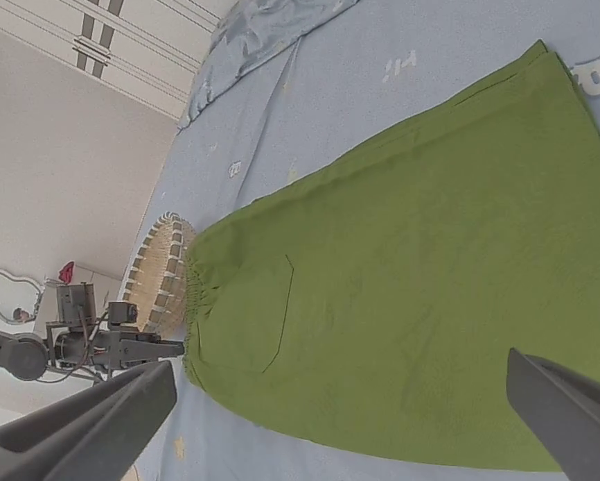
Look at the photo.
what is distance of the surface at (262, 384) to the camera around 337 mm
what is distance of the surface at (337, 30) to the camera around 534 mm
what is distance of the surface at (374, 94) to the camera around 394 mm
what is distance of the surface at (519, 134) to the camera around 217 mm
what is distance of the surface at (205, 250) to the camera around 487 mm
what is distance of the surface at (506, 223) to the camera around 213 mm
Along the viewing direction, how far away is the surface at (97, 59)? around 1920 mm
